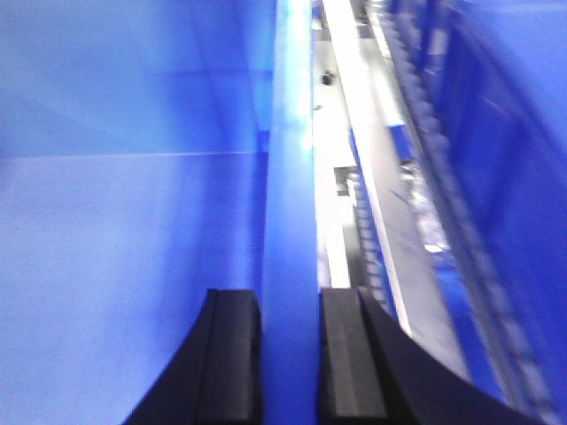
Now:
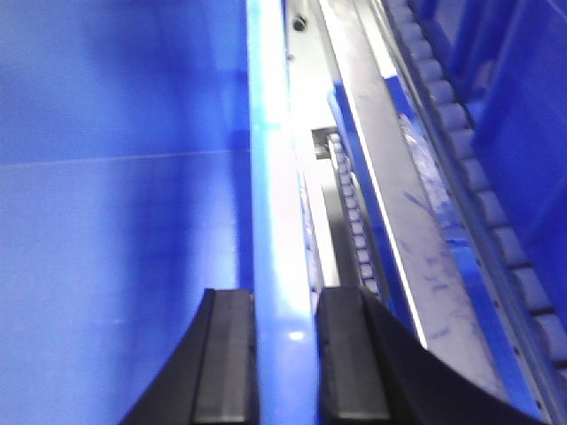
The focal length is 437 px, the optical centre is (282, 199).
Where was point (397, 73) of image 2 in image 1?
[398, 112]
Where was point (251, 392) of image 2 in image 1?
on the gripper
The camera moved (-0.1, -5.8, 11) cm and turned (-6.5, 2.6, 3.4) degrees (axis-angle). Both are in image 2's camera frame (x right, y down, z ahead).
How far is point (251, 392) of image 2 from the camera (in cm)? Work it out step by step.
In image 1: it moves with the camera, so can't triangulate
Estimated depth ≈ 8.2 cm
